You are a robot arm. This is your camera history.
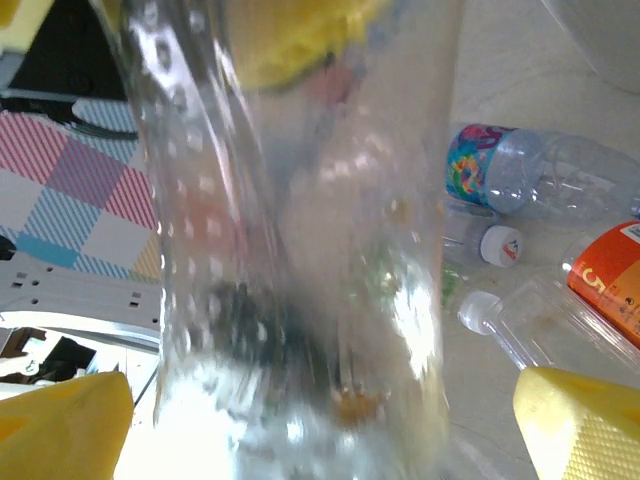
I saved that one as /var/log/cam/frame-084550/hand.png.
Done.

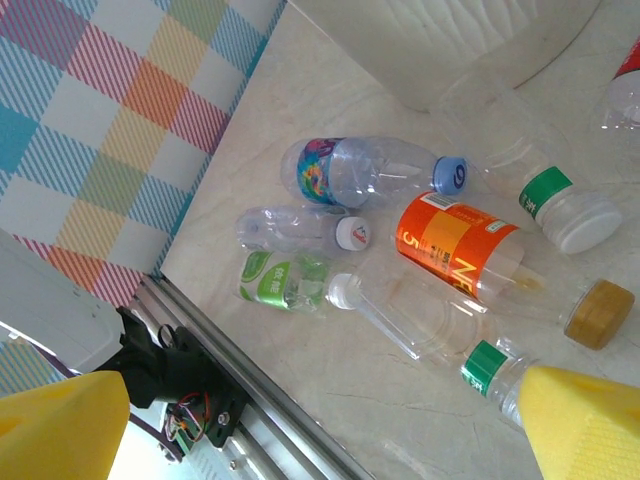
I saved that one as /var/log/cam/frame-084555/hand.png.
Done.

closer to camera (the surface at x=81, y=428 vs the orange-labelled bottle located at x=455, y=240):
the surface at x=81, y=428
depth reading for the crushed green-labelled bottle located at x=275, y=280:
0.39 m
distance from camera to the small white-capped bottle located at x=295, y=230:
0.41 m
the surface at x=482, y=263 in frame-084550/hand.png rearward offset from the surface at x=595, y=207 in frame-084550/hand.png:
0.06 m
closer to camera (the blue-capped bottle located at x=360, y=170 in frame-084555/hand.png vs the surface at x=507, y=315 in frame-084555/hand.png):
the surface at x=507, y=315 in frame-084555/hand.png
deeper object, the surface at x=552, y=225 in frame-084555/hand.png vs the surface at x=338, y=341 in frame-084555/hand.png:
the surface at x=338, y=341 in frame-084555/hand.png
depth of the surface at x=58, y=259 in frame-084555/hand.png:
0.65 m
